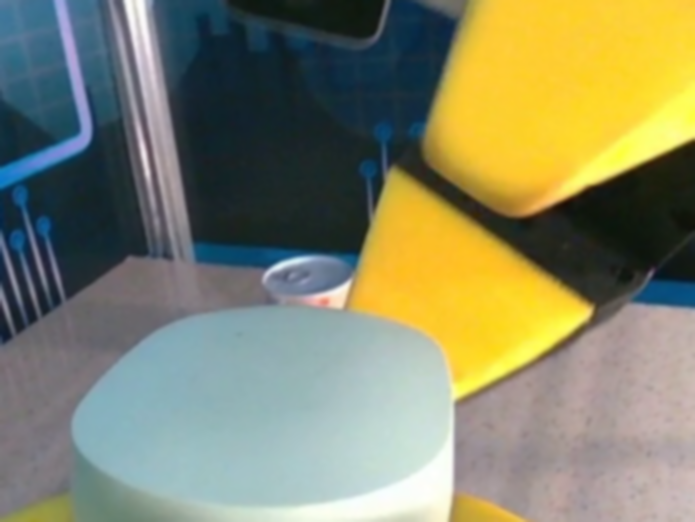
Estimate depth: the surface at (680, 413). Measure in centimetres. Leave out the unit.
53.8
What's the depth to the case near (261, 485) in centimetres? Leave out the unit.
6.5
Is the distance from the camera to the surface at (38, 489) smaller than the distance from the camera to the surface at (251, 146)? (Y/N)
Y
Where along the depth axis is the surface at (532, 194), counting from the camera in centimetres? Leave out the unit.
9.1
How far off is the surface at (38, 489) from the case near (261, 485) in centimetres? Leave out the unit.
50.3
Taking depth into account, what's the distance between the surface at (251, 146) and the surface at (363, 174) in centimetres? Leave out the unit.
13.0
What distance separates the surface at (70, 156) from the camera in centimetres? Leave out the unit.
77.2
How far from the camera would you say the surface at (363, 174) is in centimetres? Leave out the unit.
80.5
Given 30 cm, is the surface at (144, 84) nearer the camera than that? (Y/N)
N
